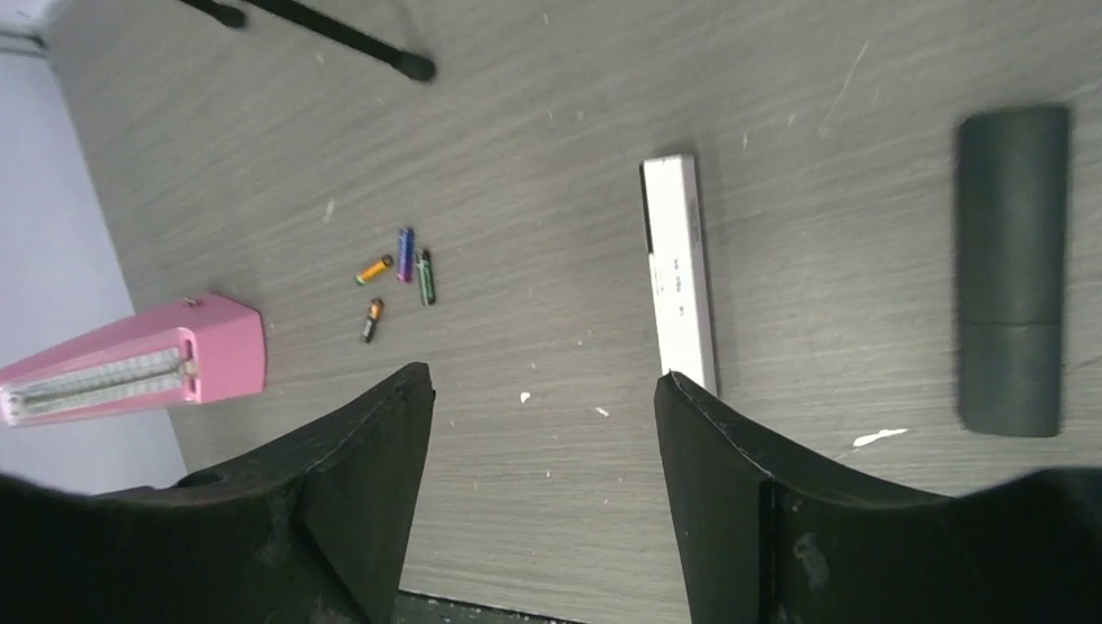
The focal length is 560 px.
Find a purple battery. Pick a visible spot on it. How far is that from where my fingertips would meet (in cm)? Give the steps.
Where the fingertips would meet: at (542, 377), depth: about 14.9 cm
Purple battery: at (403, 233), depth: about 44.6 cm
Forward = object depth - fingertip depth = 44.6 - 14.9 = 29.7 cm
Right of the fingertips: about -11.7 cm
Down from the fingertips: about -8.1 cm
Straight-line distance = sqrt(forward^2 + right^2 + down^2) = sqrt(29.7^2 + (-11.7)^2 + (-8.1)^2) = 32.9 cm
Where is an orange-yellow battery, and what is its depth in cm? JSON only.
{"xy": [384, 263], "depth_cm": 46.5}
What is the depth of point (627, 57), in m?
0.335
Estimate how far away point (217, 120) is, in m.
0.551
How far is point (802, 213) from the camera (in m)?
0.305
